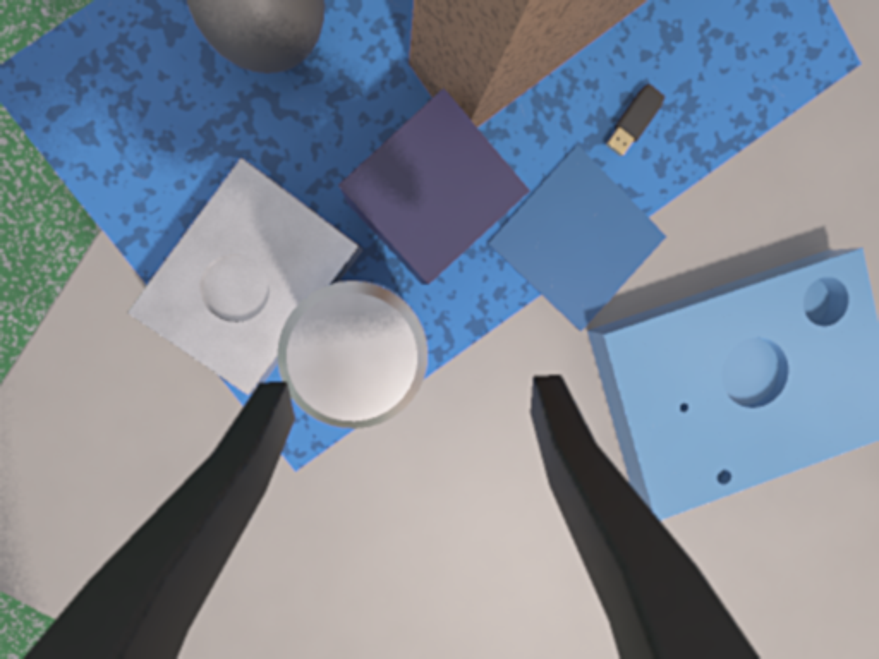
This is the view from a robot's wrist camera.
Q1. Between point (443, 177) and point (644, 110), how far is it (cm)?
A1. 14.8 centimetres.

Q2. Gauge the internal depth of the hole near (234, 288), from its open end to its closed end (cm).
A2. 0.5 centimetres.

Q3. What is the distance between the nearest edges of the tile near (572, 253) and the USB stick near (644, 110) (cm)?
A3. 1.2 centimetres.

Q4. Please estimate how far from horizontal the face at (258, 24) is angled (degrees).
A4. 48 deg.

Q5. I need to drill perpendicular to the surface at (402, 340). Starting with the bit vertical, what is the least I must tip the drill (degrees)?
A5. 0 deg.

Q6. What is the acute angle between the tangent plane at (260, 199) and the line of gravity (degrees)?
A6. 90 deg.

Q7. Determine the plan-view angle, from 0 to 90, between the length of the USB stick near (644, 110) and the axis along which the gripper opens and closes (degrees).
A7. 53 deg.

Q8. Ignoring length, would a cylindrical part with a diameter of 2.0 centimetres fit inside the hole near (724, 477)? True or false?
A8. False.

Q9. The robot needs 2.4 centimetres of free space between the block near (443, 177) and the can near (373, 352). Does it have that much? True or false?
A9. False.

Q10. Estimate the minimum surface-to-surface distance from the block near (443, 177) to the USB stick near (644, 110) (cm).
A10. 7.5 centimetres.

